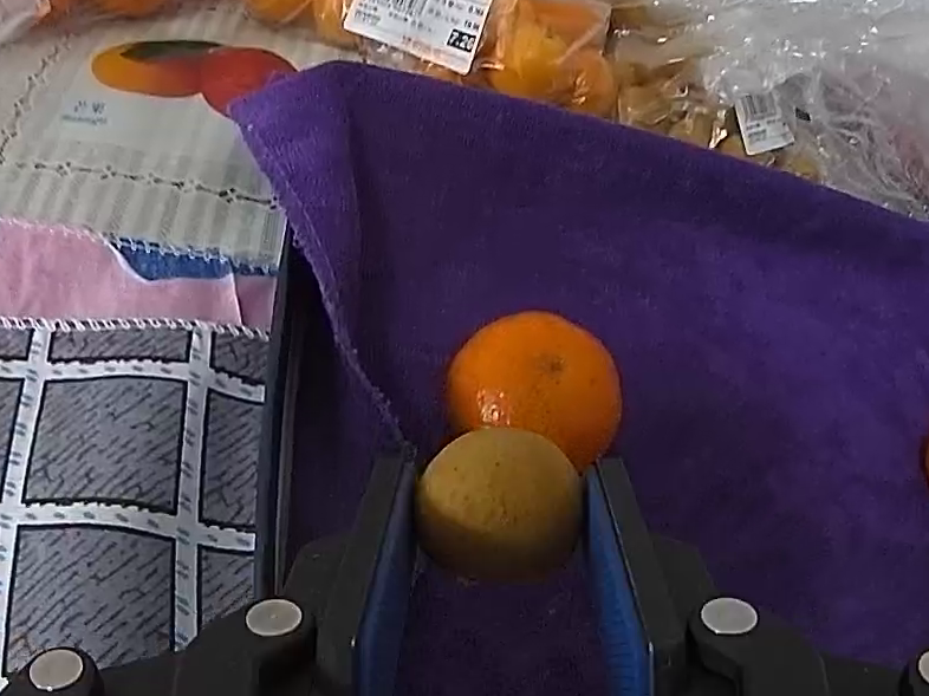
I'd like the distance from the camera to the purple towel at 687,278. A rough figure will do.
25 cm
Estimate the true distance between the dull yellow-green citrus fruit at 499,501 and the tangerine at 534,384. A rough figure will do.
6 cm
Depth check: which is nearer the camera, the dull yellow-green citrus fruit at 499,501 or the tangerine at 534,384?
The dull yellow-green citrus fruit
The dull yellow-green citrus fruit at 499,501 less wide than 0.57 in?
No
